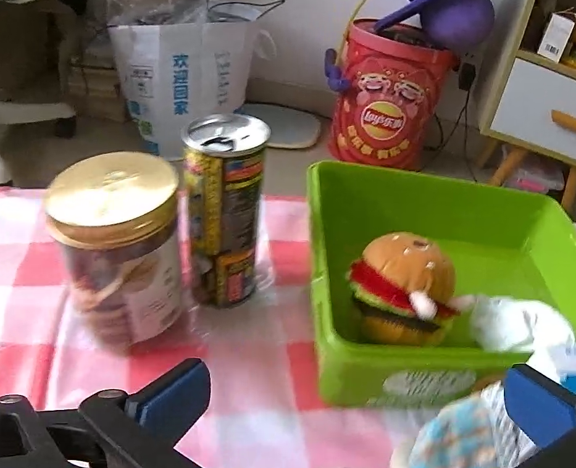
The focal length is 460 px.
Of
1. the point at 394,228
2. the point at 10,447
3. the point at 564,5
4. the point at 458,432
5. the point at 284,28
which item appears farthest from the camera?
the point at 284,28

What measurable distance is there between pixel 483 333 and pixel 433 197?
151 millimetres

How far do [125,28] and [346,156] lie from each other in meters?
0.624

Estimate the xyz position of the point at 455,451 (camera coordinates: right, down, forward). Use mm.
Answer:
(82, 109, 203)

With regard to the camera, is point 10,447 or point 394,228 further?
point 394,228

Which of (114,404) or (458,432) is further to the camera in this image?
(458,432)

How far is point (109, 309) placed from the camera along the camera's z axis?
26.8 centimetres

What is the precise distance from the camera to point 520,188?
1048 mm

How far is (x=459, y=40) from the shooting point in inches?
35.64

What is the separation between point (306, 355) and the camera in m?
0.310

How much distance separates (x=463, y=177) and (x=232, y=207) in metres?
1.000

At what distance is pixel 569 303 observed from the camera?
0.359m

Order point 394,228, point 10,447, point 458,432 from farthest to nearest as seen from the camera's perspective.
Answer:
point 394,228 → point 458,432 → point 10,447

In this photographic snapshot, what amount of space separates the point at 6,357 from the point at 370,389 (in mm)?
252

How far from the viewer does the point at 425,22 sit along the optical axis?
36.40 inches

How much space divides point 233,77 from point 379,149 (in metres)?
0.393

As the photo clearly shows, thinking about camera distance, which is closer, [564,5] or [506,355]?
[506,355]

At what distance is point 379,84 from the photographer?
1004 mm

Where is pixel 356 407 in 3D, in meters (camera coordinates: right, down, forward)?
(0.042, 0.111, 0.279)

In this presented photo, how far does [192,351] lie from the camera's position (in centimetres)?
30.3

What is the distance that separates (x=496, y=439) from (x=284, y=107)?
1.235 meters

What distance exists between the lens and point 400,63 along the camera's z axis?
961mm

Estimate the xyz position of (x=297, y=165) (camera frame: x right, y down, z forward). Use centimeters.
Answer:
(2.1, -16.9, 113.4)
